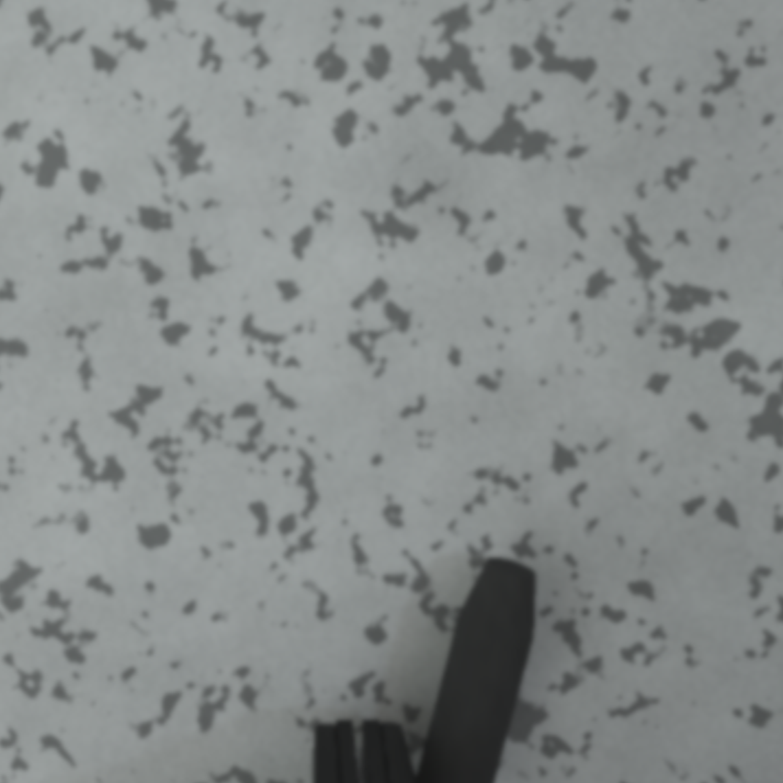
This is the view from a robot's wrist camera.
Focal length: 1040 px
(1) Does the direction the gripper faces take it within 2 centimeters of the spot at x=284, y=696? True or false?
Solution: true
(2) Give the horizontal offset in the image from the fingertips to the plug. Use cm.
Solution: 1.3 centimeters right
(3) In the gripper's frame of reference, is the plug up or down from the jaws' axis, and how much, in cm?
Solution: 1.0 centimeters up
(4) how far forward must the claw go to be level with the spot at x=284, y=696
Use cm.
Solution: 0.5 centimeters
